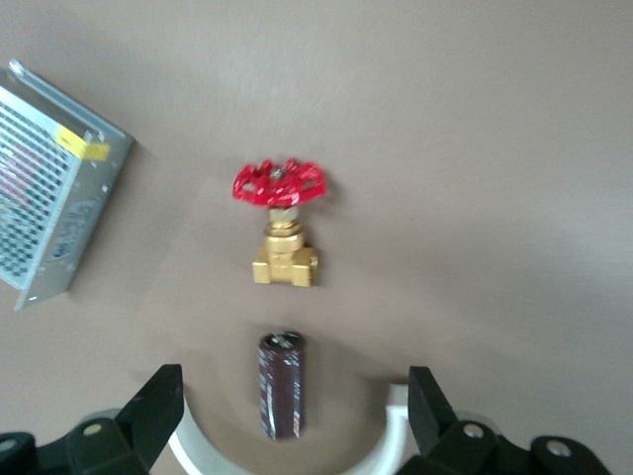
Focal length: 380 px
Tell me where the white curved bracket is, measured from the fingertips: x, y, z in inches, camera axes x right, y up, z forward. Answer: (-3.0, -3.5, 4.1)
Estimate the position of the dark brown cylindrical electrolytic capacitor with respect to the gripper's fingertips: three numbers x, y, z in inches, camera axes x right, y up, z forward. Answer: (-0.5, -0.2, 2.8)
